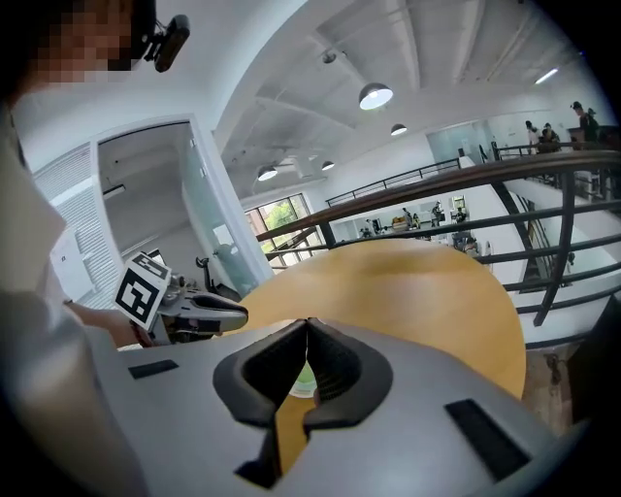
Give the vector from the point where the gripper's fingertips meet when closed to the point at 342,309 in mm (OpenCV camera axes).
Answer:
(98, 132, 288)

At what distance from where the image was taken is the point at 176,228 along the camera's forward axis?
9.005 ft

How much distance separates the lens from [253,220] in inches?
194.41

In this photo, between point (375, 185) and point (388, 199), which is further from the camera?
point (375, 185)

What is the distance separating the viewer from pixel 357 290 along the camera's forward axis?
44.2 cm

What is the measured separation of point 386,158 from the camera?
4939mm

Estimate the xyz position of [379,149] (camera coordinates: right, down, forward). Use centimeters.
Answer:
(277.5, -377.6, 491.1)

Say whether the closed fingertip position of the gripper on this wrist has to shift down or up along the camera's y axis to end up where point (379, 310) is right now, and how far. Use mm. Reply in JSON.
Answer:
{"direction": "down", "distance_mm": 112}

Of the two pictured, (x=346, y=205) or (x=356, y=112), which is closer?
(x=346, y=205)

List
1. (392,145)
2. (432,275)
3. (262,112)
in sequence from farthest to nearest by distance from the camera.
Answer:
1. (392,145)
2. (262,112)
3. (432,275)

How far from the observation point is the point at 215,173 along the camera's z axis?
3.640 ft

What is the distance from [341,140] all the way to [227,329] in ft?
23.370

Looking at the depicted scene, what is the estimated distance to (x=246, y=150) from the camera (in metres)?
3.513

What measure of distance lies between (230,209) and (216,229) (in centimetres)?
39.7

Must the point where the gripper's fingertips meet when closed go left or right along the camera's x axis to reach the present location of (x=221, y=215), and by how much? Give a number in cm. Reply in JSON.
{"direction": "left", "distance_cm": 79.3}

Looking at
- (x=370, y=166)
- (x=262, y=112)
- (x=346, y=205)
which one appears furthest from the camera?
(x=370, y=166)

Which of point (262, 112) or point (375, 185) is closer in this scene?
point (262, 112)

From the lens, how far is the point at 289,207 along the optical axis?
5.976 m

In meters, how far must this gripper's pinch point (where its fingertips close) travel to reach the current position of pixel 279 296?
0.548

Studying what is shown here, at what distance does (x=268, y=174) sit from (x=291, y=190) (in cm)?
238.0

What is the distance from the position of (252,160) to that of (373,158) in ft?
15.167

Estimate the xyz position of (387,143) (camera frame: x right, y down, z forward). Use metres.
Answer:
(2.980, -3.911, 4.580)

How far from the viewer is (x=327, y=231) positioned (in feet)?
3.120

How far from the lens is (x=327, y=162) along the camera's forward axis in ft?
18.169

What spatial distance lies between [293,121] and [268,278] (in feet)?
13.951

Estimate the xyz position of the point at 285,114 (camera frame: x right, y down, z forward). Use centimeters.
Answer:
(-61.4, -329.5, 293.7)

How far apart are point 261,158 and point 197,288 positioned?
4.103m
